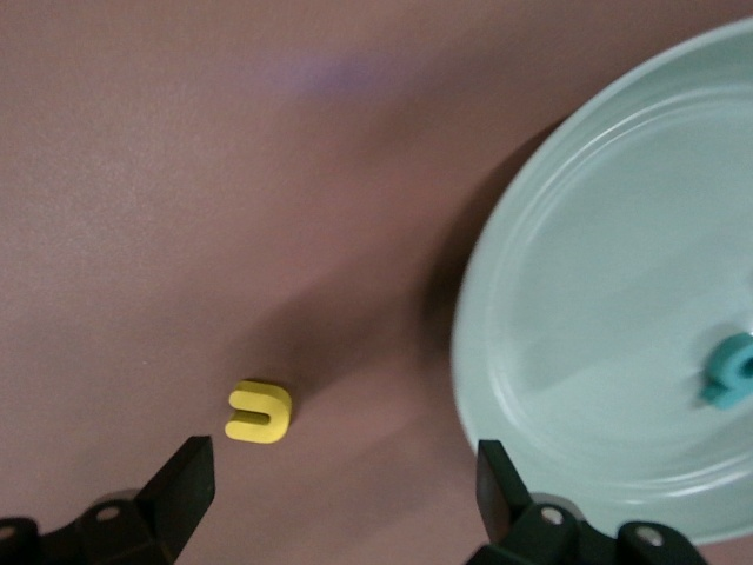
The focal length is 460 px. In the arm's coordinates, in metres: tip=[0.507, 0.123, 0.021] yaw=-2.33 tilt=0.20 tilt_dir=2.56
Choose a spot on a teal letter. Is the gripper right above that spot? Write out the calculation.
Teal letter: at (732, 372)
Where the gripper would land: (350, 406)
Error right in the image ~ 0.157 m
Error up in the image ~ 0.014 m
Image right, in the arm's axes = (cos(yaw), sin(yaw)) = (cos(-2.33), sin(-2.33)) = (-0.688, -0.725)
Image up, in the arm's axes = (-sin(yaw), cos(yaw)) = (0.725, -0.688)
Move = error right * image right + error up * image up = 0.157 * (-0.688, -0.725) + 0.014 * (0.725, -0.688) = (-0.098, -0.123) m
New position = tip + move = (0.507, 0.123) + (-0.098, -0.123) = (0.409, 0.000) m
Length of the move = sqrt((-0.098)**2 + (-0.123)**2) = 0.157 m
Lined up (within 0.02 m)? 0.157 >= 0.02, so no
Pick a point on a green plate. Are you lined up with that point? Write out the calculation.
Green plate: at (590, 294)
Where the gripper would land: (350, 406)
Error right in the image ~ 0.094 m
Error up in the image ~ 0.048 m
Image right, in the arm's axes = (cos(yaw), sin(yaw)) = (cos(-2.33), sin(-2.33)) = (-0.688, -0.725)
Image up, in the arm's axes = (-sin(yaw), cos(yaw)) = (0.725, -0.688)
Move = error right * image right + error up * image up = 0.094 * (-0.688, -0.725) + 0.048 * (0.725, -0.688) = (-0.030, -0.101) m
New position = tip + move = (0.507, 0.123) + (-0.030, -0.101) = (0.477, 0.022) m
Length of the move = sqrt((-0.030)**2 + (-0.101)**2) = 0.105 m
Lined up (within 0.02 m)? 0.105 >= 0.02, so no
